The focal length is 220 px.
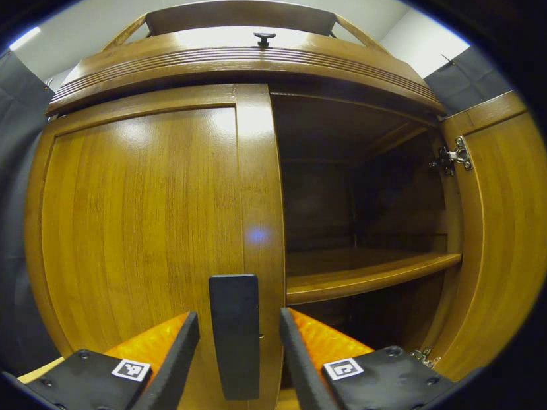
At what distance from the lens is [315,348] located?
0.259ft

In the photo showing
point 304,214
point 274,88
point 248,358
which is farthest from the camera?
point 304,214

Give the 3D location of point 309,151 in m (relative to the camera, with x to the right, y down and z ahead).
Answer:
(0.082, -0.135, 0.453)

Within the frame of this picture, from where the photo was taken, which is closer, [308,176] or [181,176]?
[181,176]

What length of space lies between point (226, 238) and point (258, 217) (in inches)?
1.22

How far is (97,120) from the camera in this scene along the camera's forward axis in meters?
0.147

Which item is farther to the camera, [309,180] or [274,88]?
[309,180]

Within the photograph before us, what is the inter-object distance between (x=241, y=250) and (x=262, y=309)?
0.190ft

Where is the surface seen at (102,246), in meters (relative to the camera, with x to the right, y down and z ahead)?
(-0.146, 0.039, 0.135)

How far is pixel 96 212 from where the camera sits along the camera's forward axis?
0.451ft

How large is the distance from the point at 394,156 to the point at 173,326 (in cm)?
47.4

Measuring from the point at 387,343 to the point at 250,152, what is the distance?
507 mm

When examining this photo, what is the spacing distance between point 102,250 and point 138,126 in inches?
5.35

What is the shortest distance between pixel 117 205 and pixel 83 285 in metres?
0.098

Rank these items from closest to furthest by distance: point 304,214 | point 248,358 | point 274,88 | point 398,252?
point 248,358 → point 274,88 → point 398,252 → point 304,214

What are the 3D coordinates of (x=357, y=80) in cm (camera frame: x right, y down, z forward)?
(11.0, -17.0, 20.0)

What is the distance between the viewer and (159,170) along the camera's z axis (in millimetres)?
156

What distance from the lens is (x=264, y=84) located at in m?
0.188

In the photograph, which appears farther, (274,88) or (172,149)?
(274,88)

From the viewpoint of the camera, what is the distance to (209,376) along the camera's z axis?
5.05 inches

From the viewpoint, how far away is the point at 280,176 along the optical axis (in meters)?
0.175

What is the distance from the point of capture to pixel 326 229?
56.6 centimetres

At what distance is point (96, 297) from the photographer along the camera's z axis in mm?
124
